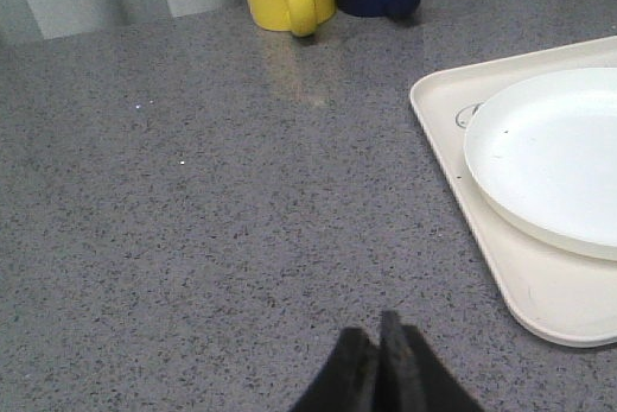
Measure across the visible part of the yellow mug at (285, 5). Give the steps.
Physical size ≈ 8.4 cm
Edge pixels: (249, 5), (335, 5)
Apparent size = 335 - 249 = 86 px
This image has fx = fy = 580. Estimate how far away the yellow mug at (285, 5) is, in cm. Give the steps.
Distance = focal length * physical size / apparent size = 580 * 8.4 / 86 = 56.7 cm
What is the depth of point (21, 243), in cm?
37.6
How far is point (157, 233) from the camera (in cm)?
37.0
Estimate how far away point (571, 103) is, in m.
0.419
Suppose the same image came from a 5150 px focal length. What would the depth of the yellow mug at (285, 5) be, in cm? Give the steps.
Distance = focal length * physical size / apparent size = 5150 * 8.4 / 86 = 503.0 cm
